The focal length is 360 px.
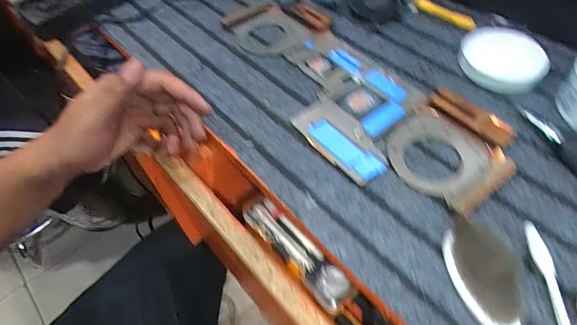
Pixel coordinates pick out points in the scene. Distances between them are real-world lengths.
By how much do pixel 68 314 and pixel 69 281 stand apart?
30.55 inches

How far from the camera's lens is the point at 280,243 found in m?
0.38

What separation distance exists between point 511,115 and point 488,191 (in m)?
0.09

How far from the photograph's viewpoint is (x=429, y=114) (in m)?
0.34

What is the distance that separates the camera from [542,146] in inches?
12.19

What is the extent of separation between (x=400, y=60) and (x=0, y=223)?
1.376 feet

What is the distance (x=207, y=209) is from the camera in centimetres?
30.8

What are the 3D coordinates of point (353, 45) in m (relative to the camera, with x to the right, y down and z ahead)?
(0.076, -0.137, 0.422)

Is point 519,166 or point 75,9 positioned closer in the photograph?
point 519,166

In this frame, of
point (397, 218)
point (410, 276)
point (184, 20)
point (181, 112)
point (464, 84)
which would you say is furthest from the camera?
point (184, 20)

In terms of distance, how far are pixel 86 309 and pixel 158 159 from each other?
287 millimetres

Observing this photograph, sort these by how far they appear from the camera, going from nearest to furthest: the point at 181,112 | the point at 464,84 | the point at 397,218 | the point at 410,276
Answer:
the point at 410,276
the point at 397,218
the point at 181,112
the point at 464,84

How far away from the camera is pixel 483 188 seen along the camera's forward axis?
289 mm

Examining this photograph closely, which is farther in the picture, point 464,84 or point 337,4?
point 337,4

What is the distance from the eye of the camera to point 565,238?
27.0 cm

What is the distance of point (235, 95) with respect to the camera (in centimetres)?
38.6

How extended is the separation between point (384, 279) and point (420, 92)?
200 millimetres

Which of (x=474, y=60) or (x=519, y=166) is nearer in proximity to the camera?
(x=519, y=166)

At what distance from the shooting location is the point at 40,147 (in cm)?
30.4

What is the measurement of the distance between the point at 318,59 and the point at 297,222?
0.20 metres

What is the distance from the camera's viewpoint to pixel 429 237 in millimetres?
275

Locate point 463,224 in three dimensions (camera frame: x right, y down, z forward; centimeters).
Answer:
(12.9, 4.5, 26.5)

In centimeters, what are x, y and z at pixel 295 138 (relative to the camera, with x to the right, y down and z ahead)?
(0.7, -2.2, 34.0)
